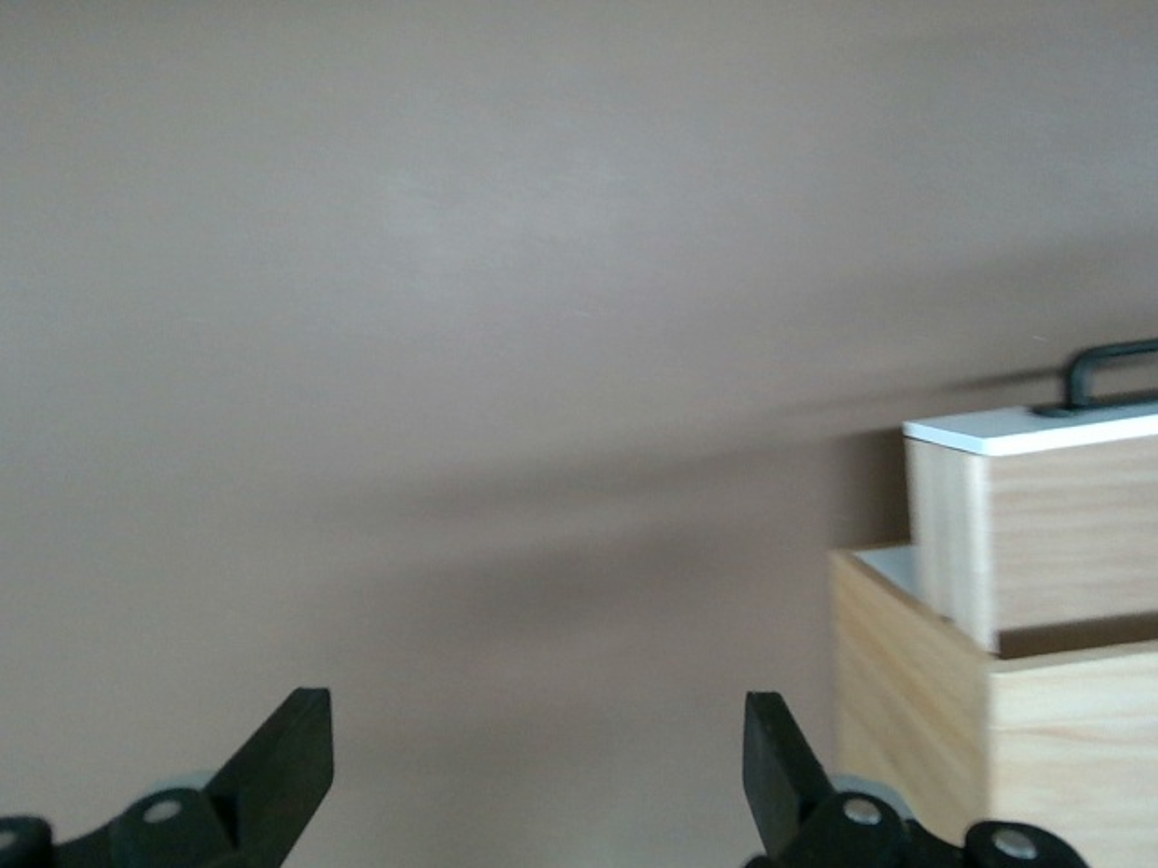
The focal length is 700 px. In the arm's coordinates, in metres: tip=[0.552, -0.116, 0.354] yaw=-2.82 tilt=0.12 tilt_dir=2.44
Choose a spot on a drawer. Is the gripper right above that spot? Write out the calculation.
Drawer: pixel (1068, 527)
Spot straight below the gripper: (539, 433)
Gap right in the picture ≈ 0.295 m
Gap up in the picture ≈ -0.036 m
Picture right, in the arm's axes = (cos(yaw), sin(yaw)) = (cos(-2.82), sin(-2.82)) = (-0.949, -0.316)
Picture up, in the arm's axes = (-sin(yaw), cos(yaw)) = (0.316, -0.949)
Move = gap right × picture right + gap up × picture up = 0.295 × (-0.949, -0.316) + (-0.036) × (0.316, -0.949) = (-0.291, -0.059) m
New position = tip + move = (0.552, -0.116) + (-0.291, -0.059) = (0.261, -0.175) m
Length of the move = √((-0.291)² + (-0.059)²) = 0.297 m
Lined up (within 0.02 m)? 0.297 ≥ 0.02, so no
